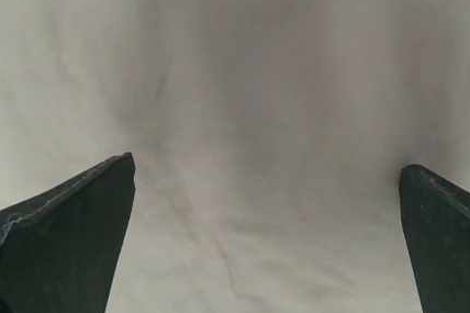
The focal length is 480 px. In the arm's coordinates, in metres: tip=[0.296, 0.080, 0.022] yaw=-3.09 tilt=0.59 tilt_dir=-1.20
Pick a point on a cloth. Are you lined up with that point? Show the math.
Cloth: pixel (289, 21)
Going straight down, the gripper lands at: (272, 156)
Error right in the image ≈ 0.005 m
Error up in the image ≈ 0.046 m
Image right, in the arm's axes = (cos(yaw), sin(yaw)) = (cos(-3.09), sin(-3.09)) = (-0.999, -0.052)
Image up, in the arm's axes = (-sin(yaw), cos(yaw)) = (0.052, -0.999)
Move = error right · image right + error up · image up = 0.005 · (-0.999, -0.052) + 0.046 · (0.052, -0.999) = (-0.003, -0.046) m
Goal = tip + move = (0.296, 0.080) + (-0.003, -0.046) = (0.293, 0.034) m
Distance to move = √((-0.003)² + (-0.046)²) = 0.046 m
Lined up (within 0.02 m)? 0.046 ≥ 0.02, so no
